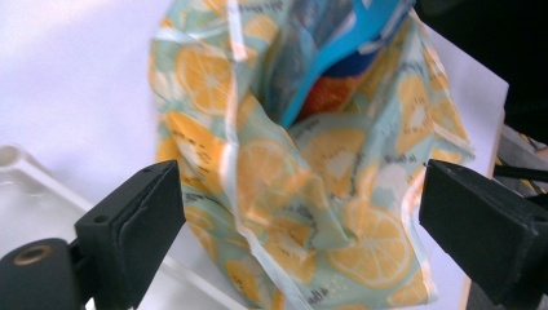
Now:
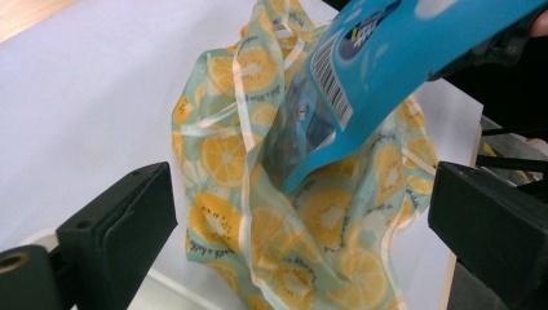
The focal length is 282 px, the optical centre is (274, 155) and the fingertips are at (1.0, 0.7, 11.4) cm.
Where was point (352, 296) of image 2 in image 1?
[365, 264]
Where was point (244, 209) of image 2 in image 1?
[230, 136]
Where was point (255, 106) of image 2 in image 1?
[251, 18]
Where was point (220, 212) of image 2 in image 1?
[197, 139]
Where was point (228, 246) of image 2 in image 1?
[206, 190]
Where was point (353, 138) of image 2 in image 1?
[382, 13]
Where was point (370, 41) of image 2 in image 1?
out of view
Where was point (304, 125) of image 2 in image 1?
[311, 29]
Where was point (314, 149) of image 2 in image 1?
[325, 46]
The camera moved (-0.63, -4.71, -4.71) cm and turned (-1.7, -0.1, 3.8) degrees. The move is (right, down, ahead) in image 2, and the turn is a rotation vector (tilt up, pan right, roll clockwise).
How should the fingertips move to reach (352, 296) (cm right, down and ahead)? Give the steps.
Same point in image 1: (365, 264)
Lens distortion: small
Without the rotation = (365, 264) rotated by (1.7, 0.1, -3.8) degrees = (371, 248)
Parallax in y = 248 - 296 = -48 px
Pixels from centre = 248 - 155 = 93 px
Depth = (focal length * move down - pixels from centre * move ahead) / parallax = (282 * (-4.71) - 93 * (-4.71)) / (-48) = (-1328.22 - (-438.03)) / (-48) = -890.19 / (-48) = 18.5 cm
Right of the camera = (x - centre x) * depth / focal length = (352 - 274) * 18.5 / 282 = 5.1 cm
Down from the camera = (y - centre y) * depth / focal length = (296 - 155) * 18.5 / 282 = 9.2 cm
Offset = (right, down, depth) - fingertips = (5.1, 9.2, 18.5) - (1.0, 0.7, 11.4) = (4.1, 8.5, 7.1) cm
If I closed now, would that point be between the fingertips? no
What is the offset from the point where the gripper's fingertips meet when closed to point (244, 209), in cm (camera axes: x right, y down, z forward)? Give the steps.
Same point in image 1: (230, 136)
Lens distortion: small
Without the rotation = (230, 136) rotated by (1.7, 0.1, -3.8) degrees = (229, 131)
Parallax in y = 131 - 209 = -78 px
Pixels from centre = 131 - 155 = -24 px
Depth = (focal length * move down - pixels from centre * move ahead) / parallax = (282 * (-4.71) - (-24) * (-4.71)) / (-78) = (-1328.22 - 113.04) / (-78) = -1441.26 / (-78) = 18.5 cm
Right of the camera = (x - centre x) * depth / focal length = (244 - 274) * 18.5 / 282 = -2.0 cm
Down from the camera = (y - centre y) * depth / focal length = (209 - 155) * 18.5 / 282 = 3.5 cm
Offset = (right, down, depth) - fingertips = (-2.0, 3.5, 18.5) - (1.0, 0.7, 11.4) = (-3.0, 2.8, 7.1) cm
If I closed now, would that point be between the fingertips? no
